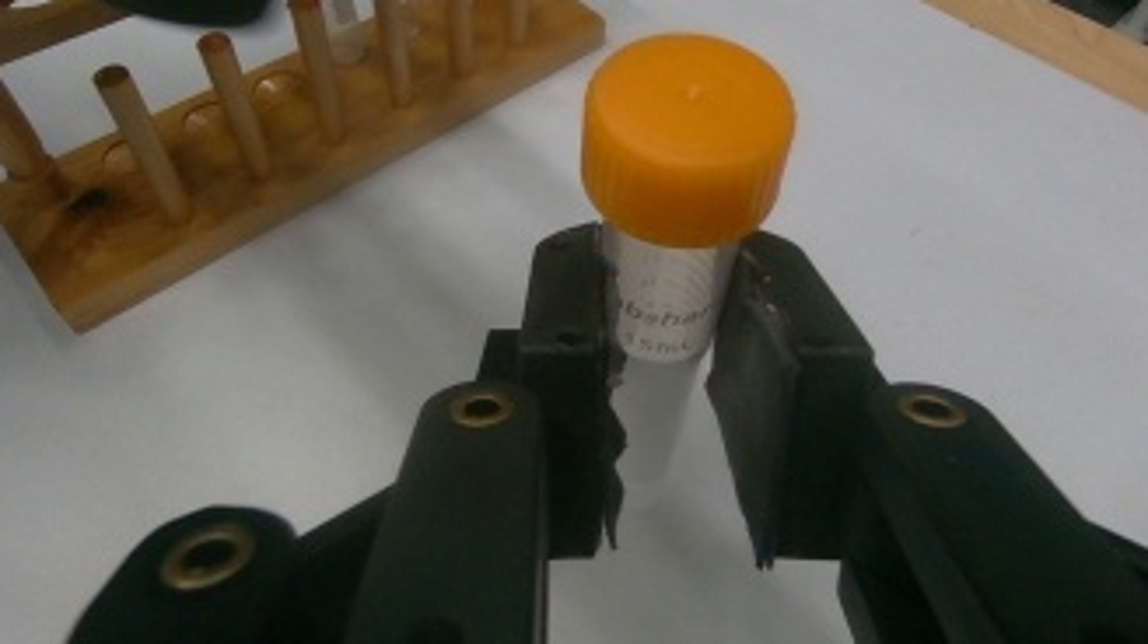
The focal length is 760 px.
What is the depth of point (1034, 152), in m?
0.326
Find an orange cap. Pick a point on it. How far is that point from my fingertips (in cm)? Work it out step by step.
Where the fingertips would meet: at (647, 295), depth: about 11.2 cm
Orange cap: at (687, 110), depth: about 5.9 cm
Ahead = object depth - fingertip depth = 5.9 - 11.2 = -5.3 cm
Right of the fingertips: about -0.1 cm
Down from the fingertips: about -1.7 cm
Total distance = sqrt(ahead^2 + right^2 + down^2) = sqrt((-5.3)^2 + (-0.1)^2 + (-1.7)^2) = 5.6 cm
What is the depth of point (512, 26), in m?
0.319
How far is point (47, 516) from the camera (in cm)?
20.6
